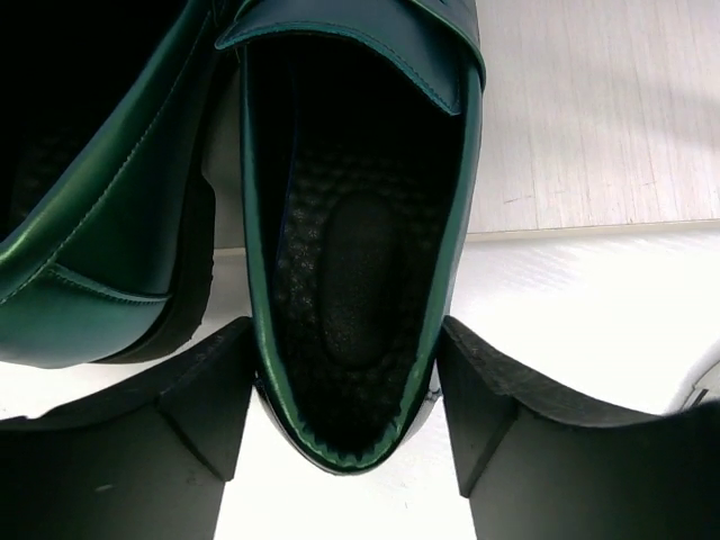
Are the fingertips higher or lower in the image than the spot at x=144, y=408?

higher

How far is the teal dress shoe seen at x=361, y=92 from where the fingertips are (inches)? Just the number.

3.6

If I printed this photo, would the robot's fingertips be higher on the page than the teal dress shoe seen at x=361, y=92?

no

